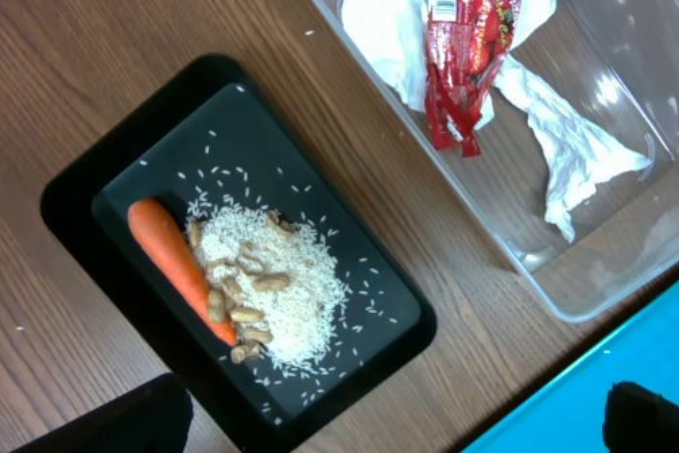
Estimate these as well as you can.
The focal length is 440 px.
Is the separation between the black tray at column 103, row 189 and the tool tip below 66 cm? yes
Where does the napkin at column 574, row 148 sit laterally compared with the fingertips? That's 13.3 cm to the right.
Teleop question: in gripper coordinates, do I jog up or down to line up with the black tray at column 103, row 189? Move down.
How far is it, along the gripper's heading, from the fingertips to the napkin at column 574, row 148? Estimated 26.1 cm.
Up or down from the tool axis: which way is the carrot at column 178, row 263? You'd move down.
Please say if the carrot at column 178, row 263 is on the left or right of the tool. The carrot at column 178, row 263? left.
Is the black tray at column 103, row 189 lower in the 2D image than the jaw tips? No.
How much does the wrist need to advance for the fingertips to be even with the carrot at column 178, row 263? I'd say 23.0 cm.
